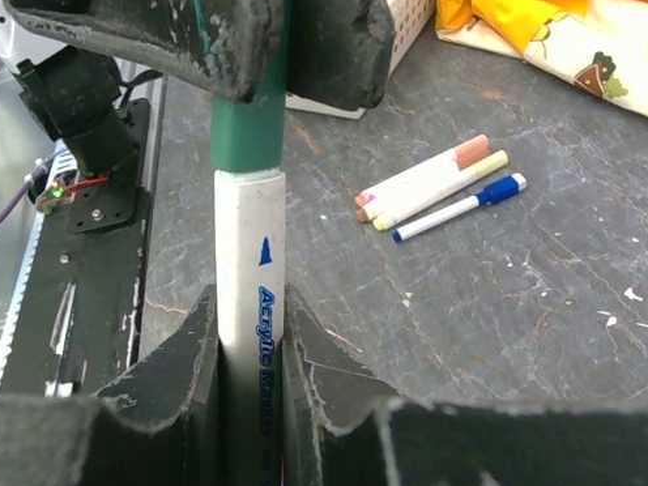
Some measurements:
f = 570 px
**Which is closer: pixel column 254, row 469, pixel column 555, row 226?
1: pixel column 555, row 226
2: pixel column 254, row 469**
2

**Find the distance between pixel column 609, row 38 and the camera.
1: 0.126 m
2: 0.064 m
3: 0.247 m
4: 0.486 m**
4

**Work out how far pixel column 544, row 179 is from the camera's viewpoint.
1: 0.306 m
2: 0.464 m**
2

